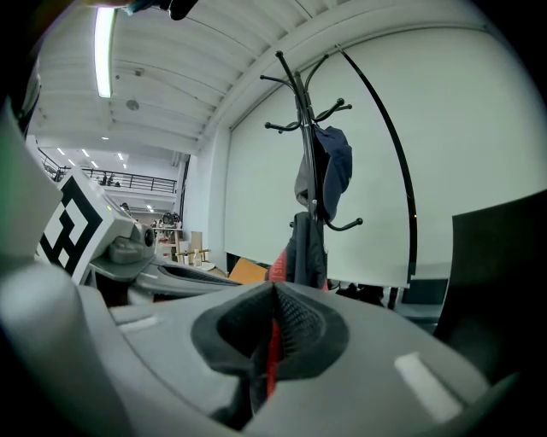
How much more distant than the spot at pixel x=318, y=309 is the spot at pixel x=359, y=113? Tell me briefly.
19.2 in, approximately.
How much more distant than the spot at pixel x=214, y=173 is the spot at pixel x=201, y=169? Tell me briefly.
17.5 in, approximately.
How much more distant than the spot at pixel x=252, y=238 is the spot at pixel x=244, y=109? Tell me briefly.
10.7 in, approximately.
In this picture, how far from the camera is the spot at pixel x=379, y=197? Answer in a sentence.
The camera is 19.7 in from the spot at pixel x=379, y=197.
